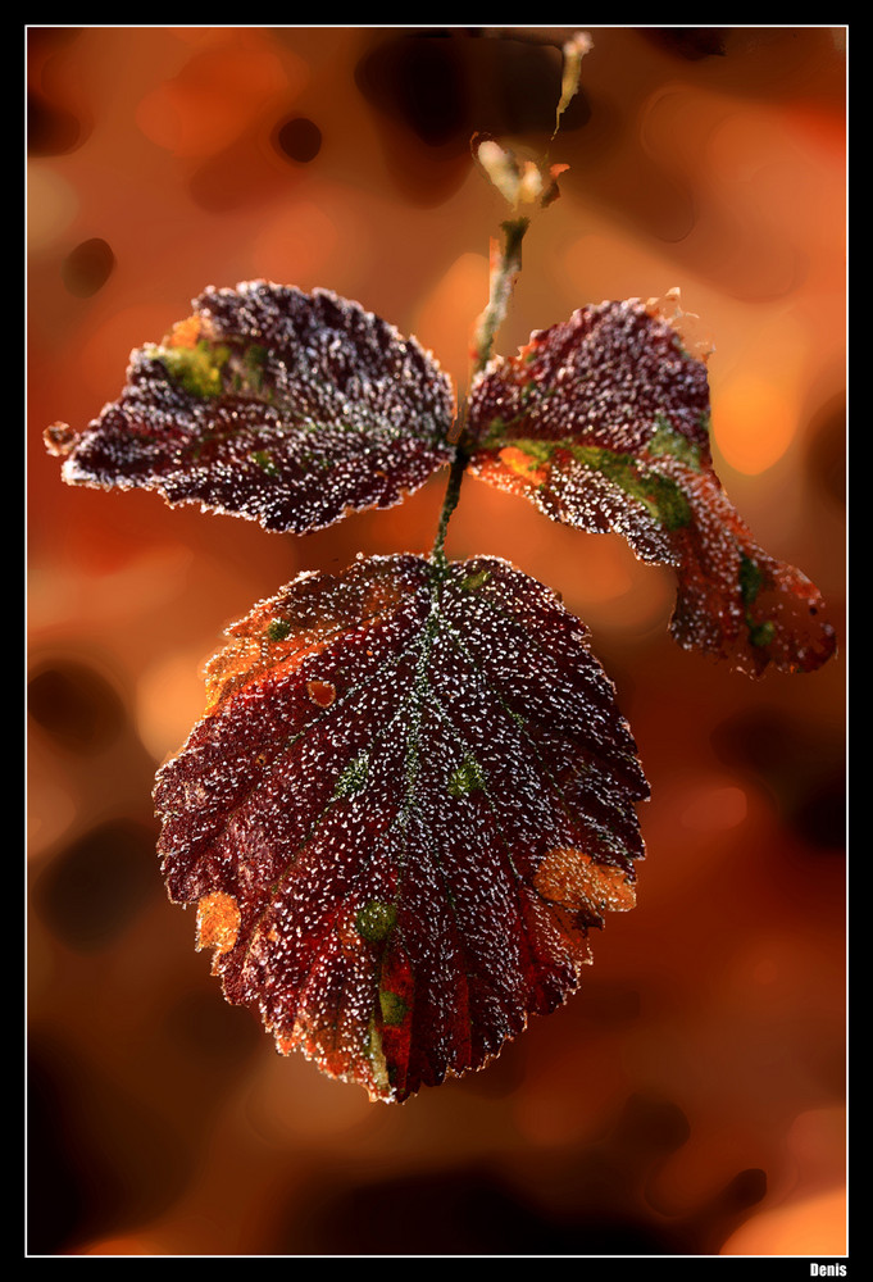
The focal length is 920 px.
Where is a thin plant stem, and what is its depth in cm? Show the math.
Position in the image: (480, 362)
Edges: (433, 562), (518, 218)
Span in pixels = sqrt((518 - 433)^2 + (562 - 218)^2) = 354 px
Real span ≈ 3.3 cm
Distance = focal length * real span / span in pixels = 920 * 3.3 / 354 = 8.6 cm
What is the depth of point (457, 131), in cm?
8.8
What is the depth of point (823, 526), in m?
0.092
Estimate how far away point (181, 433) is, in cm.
7.6
